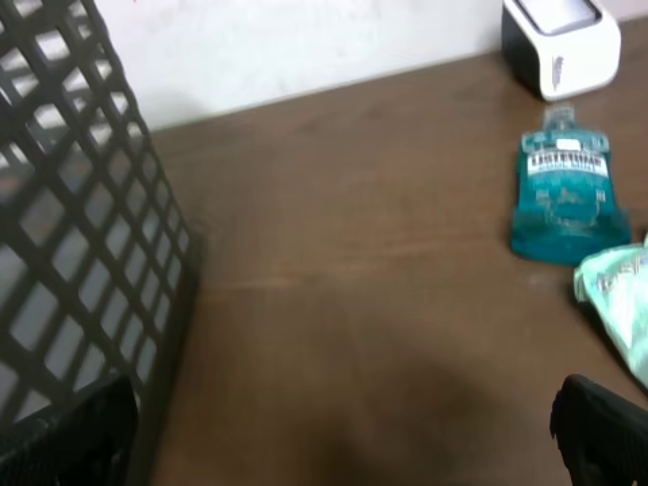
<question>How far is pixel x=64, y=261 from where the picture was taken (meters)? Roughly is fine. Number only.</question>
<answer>0.22</answer>
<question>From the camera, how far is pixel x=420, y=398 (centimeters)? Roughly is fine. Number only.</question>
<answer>26</answer>
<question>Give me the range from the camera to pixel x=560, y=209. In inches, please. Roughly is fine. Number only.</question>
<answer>12</answer>
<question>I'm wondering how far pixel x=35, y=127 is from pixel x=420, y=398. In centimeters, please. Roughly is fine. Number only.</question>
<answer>25</answer>
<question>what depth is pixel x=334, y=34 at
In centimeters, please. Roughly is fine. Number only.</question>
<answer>56</answer>
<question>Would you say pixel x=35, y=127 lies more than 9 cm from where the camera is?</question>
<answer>Yes</answer>
